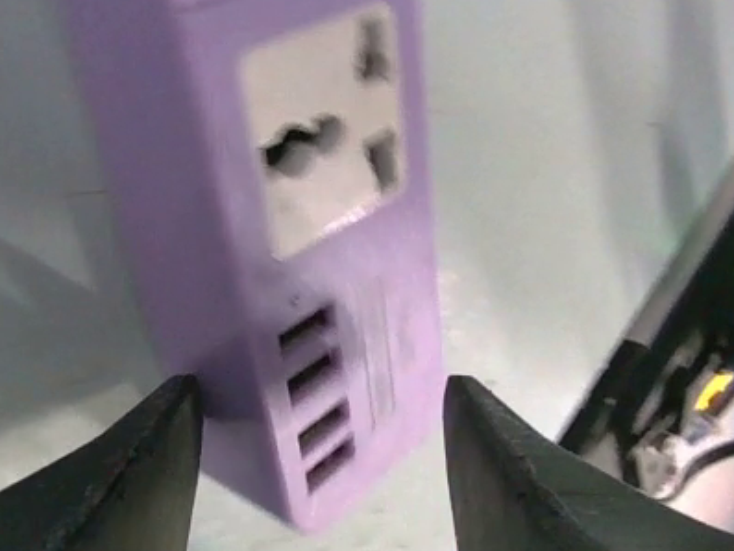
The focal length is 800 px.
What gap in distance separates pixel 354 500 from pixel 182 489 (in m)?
0.048

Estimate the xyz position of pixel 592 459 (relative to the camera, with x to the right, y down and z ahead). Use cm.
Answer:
(9.7, 8.0, 34.5)

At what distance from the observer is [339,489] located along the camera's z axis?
15.5 centimetres

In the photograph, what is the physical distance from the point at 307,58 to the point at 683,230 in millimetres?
283

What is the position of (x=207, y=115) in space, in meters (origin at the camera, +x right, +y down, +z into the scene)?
(-0.022, -0.022, 0.107)

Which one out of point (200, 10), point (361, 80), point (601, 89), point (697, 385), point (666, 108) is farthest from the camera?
point (697, 385)

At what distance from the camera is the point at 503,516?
92mm

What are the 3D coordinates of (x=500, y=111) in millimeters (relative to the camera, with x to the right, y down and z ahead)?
(36, -44, 219)

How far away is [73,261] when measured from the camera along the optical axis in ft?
0.435

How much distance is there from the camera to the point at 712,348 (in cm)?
38.8

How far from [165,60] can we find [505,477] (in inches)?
2.71

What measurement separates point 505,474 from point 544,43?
0.162 meters

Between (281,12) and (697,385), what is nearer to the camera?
(281,12)

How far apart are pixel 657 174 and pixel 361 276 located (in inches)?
8.31

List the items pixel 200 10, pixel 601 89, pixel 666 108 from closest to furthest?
pixel 200 10 → pixel 601 89 → pixel 666 108

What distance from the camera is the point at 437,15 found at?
187 mm

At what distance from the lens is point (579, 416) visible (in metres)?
0.331

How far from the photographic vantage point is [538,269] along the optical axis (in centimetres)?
26.3

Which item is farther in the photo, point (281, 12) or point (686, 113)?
point (686, 113)

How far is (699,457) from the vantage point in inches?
17.37

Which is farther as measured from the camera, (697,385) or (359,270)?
(697,385)

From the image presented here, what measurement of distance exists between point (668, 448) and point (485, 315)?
19.6 cm

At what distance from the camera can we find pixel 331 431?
0.149 m
